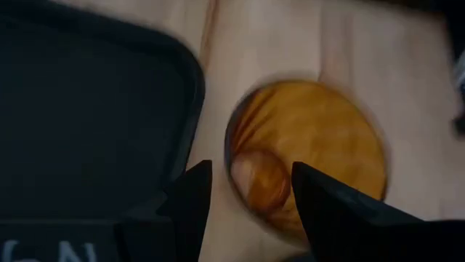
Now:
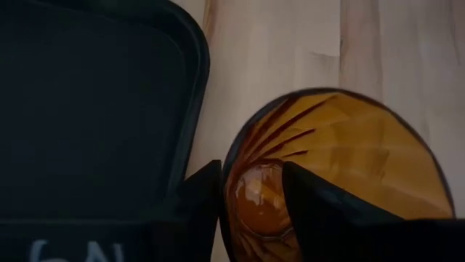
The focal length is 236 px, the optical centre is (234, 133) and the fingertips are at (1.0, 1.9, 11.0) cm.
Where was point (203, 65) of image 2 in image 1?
[199, 90]
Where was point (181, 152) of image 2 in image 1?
[179, 158]
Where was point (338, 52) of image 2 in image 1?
[319, 71]
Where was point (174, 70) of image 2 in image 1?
[173, 92]
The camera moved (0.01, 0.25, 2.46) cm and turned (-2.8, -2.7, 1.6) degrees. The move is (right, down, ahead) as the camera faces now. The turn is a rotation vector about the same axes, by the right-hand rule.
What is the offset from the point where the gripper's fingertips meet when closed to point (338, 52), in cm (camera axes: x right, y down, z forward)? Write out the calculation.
Same point in image 1: (319, 71)
Lens distortion: small
With the camera's turn undone = (319, 71) rotated by (2.8, 2.7, -1.6) degrees = (331, 55)
Parallax in x = 331 - 338 = -7 px, too small to triangulate
Depth by eye ~ 23.6 cm
Right of the camera = (x - centre x) * depth / focal length = (338 - 234) * 23.6 / 236 = 10.4 cm
Down from the camera = (y - centre y) * depth / focal length = (52 - 133) * 23.6 / 236 = -8.1 cm
Offset = (right, down, depth) - fingertips = (10.4, -8.1, 23.6) - (1.0, 1.9, 11.0) = (9.4, -10.0, 12.6) cm
If I closed now, would that point be between the fingertips? no
